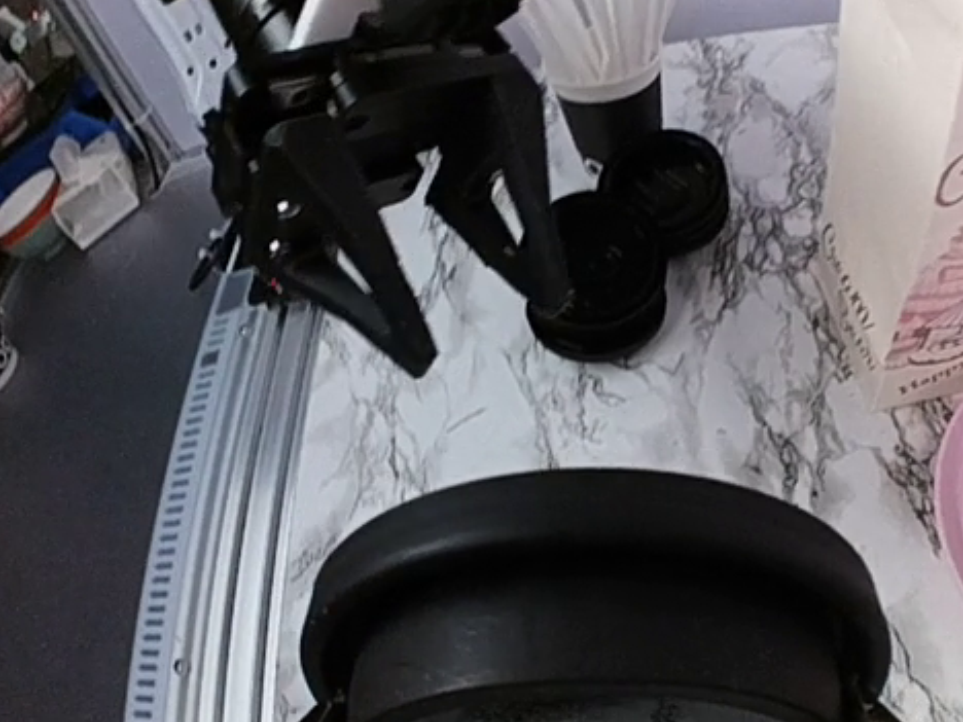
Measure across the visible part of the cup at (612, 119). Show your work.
Actual size: about 6.9 cm
Endpoints: (570, 129), (662, 109)
Size in pixels = sqrt((662 - 570)^2 + (129 - 109)^2) = 94 px
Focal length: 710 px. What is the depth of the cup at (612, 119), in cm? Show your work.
Depth = focal length * actual size / size in pixels = 710 * 6.9 / 94 = 52.1 cm
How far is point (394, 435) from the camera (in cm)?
45.2
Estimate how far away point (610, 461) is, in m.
0.411
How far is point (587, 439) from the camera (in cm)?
42.3
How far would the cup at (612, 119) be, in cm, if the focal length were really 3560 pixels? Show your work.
Depth = focal length * actual size / size in pixels = 3560 * 6.9 / 94 = 261.3 cm
